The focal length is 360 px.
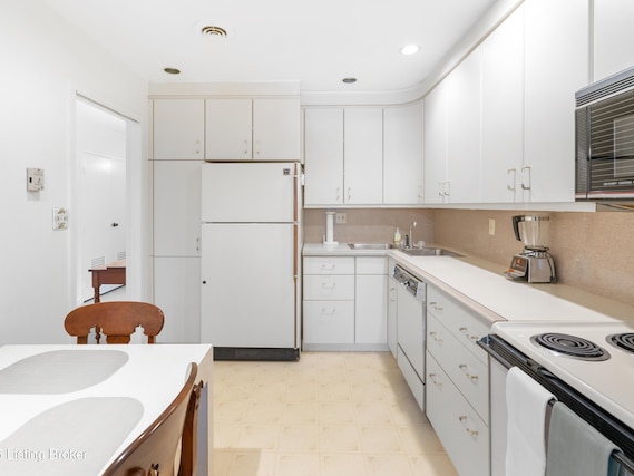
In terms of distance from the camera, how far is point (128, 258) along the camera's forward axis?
3.06 meters

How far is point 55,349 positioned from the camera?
142 centimetres

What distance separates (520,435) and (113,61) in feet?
10.3

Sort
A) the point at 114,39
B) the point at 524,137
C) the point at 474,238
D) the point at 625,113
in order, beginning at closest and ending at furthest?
the point at 625,113 < the point at 524,137 < the point at 114,39 < the point at 474,238

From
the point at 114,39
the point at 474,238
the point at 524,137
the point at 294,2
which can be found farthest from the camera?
the point at 474,238

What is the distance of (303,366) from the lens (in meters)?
3.01

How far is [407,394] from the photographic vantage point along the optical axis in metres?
2.56

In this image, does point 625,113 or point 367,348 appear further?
point 367,348

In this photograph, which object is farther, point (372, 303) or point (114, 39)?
point (372, 303)

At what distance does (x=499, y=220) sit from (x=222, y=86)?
8.11ft

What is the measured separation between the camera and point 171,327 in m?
3.22

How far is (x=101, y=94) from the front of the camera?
2460 millimetres

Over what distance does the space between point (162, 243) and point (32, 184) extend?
137 centimetres

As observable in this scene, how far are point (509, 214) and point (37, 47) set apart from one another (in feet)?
9.50

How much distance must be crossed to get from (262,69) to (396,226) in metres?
1.96

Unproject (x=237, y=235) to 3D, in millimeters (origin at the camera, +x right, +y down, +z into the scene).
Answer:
(-655, -18, 2999)

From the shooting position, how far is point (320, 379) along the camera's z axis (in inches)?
109

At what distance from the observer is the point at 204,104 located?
3140mm

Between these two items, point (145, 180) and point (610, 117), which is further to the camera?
point (145, 180)

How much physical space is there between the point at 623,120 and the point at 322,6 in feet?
5.20

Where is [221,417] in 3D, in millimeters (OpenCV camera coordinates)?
(-600, 1123, 2266)

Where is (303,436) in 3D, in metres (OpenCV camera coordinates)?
(-0.08, 1.14, 2.09)

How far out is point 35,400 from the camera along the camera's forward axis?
3.35ft
